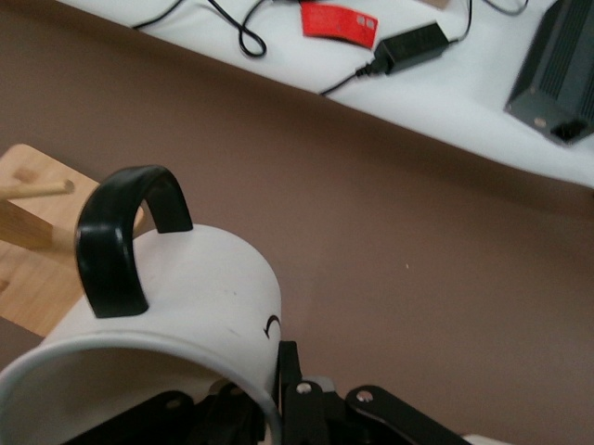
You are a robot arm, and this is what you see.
I need to know if the cup @ (190, 292) is closer than 28 cm to the camera.

yep

What distance separates the spot at (334, 290) from the camera? Reply in plain English.

The camera is 42.7 cm from the spot at (334, 290).

Which is the far one, the spot at (577, 81) or the spot at (21, 272)? Reply in plain English.

I think the spot at (577, 81).

In terms of depth, which comes first from the camera: the spot at (290, 133) or the spot at (427, 83)? Reply in plain English.

The spot at (290, 133) sits closer.

Please estimate how far the spot at (290, 133) lies from the cup @ (190, 292). Reply in plain English.

roughly 37.0 cm

What's the distance from my viewpoint to the spot at (192, 330)? Reply in plain English.

11.5 cm from the camera.

How far is the spot at (343, 335) from me, looking through this camera? Reply in plain English.

Close to 41.5 cm.

